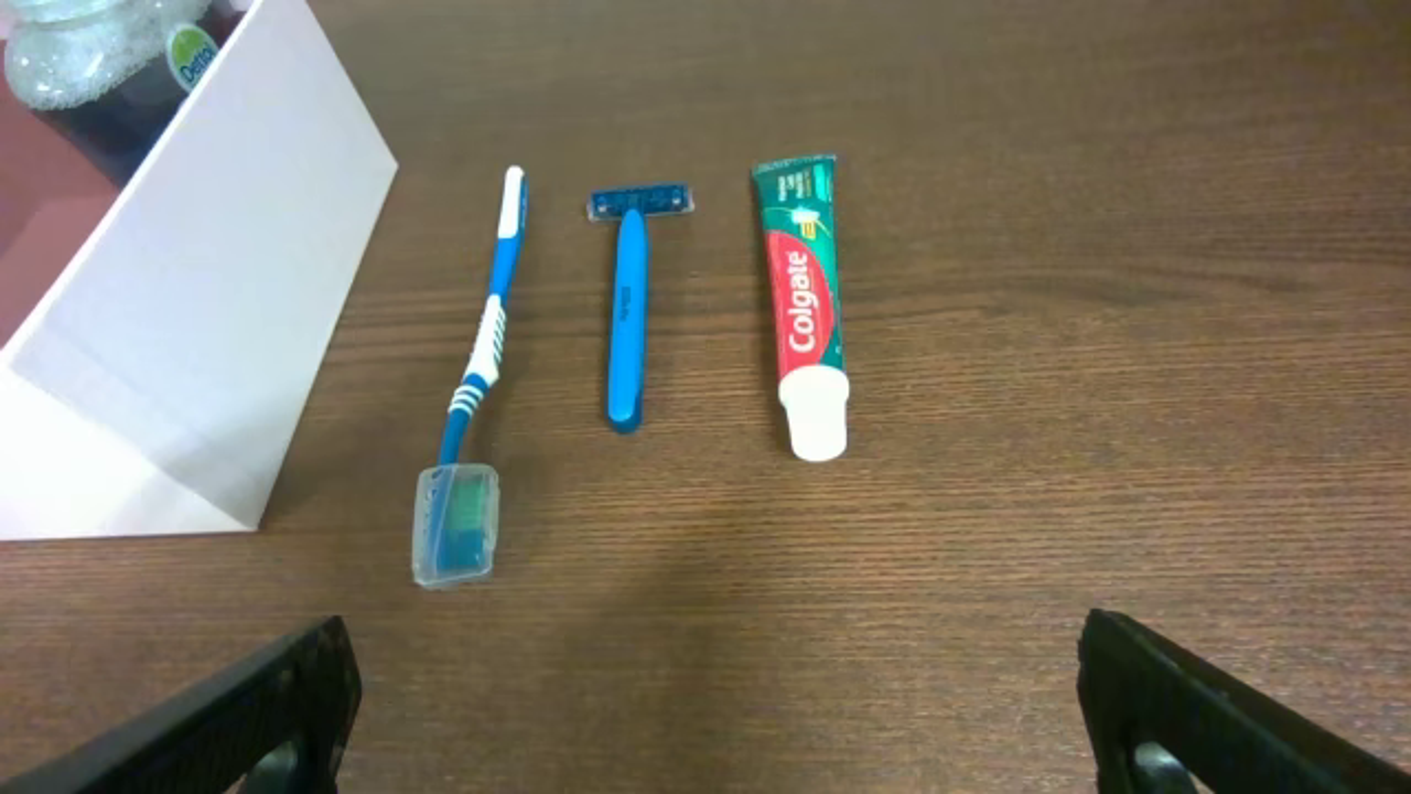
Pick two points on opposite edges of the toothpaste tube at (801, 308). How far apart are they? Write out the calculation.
Actual size ≈ 2.1 cm
Edge pixels: (774, 310), (838, 306)
Apparent size = √((838 - 774)² + (310 - 306)²) = 64 px
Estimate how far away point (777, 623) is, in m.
0.20
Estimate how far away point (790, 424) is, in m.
0.22
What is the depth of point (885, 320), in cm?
25.4
